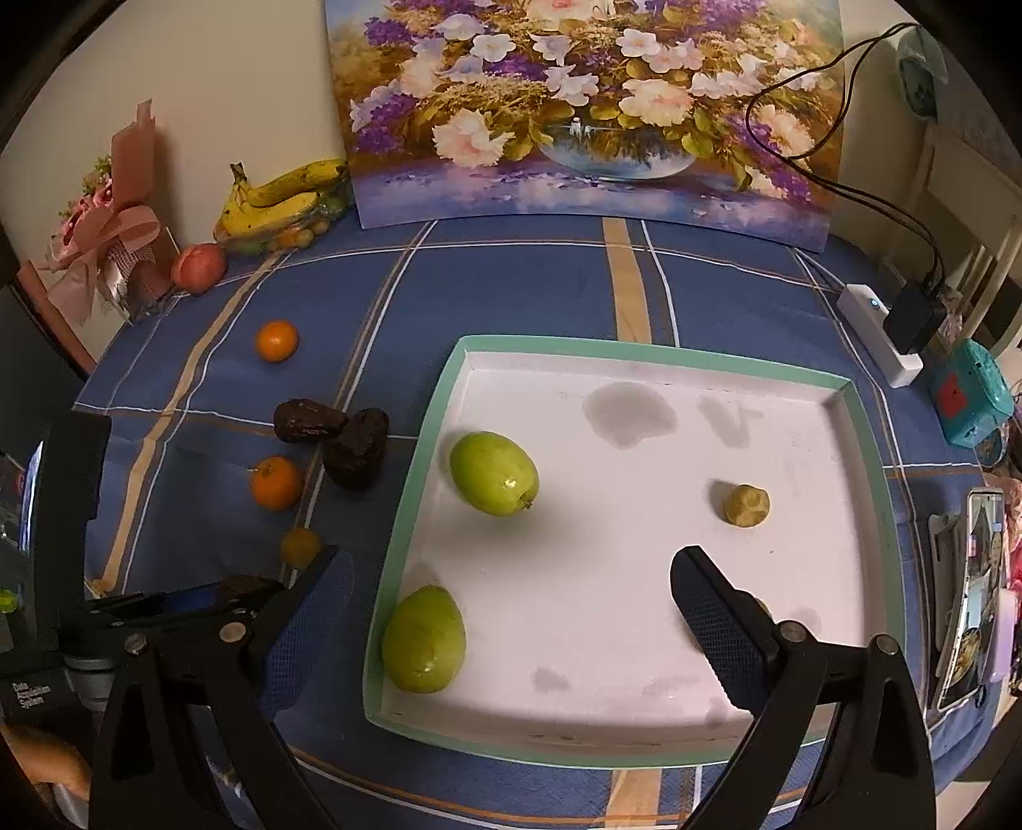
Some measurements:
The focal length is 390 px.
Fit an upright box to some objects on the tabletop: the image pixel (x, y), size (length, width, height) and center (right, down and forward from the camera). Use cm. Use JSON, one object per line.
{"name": "small orange fruit", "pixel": [276, 483], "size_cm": [3.1, 2.8, 2.7], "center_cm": [-14.7, 4.4, 21.5]}
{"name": "dried red date", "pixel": [353, 459], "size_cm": [5.3, 3.1, 2.7], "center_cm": [-9.0, 1.9, 22.5]}

